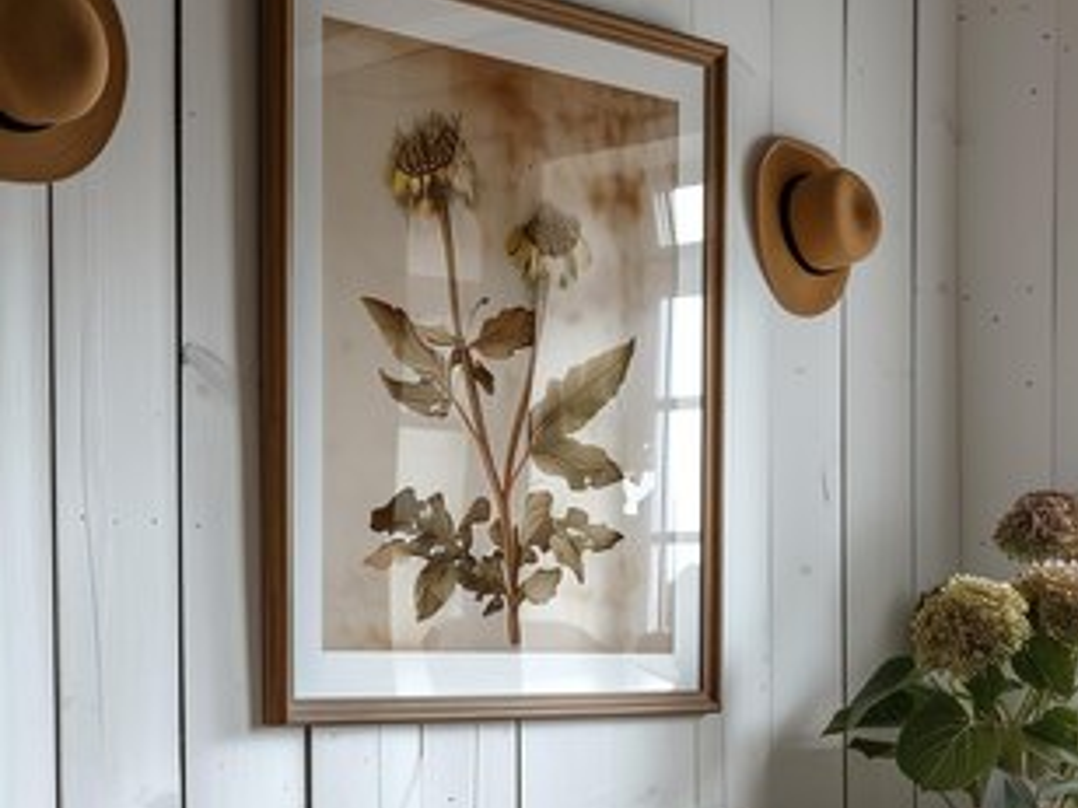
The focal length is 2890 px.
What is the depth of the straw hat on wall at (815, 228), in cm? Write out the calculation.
Opposite edges: (806, 143), (806, 320)
Actual size ≈ 29.0 cm
Apparent size = 320 - 143 = 177 px
Distance = focal length × actual size / apparent size = 2890 × 29.0 / 177 = 473.5 cm
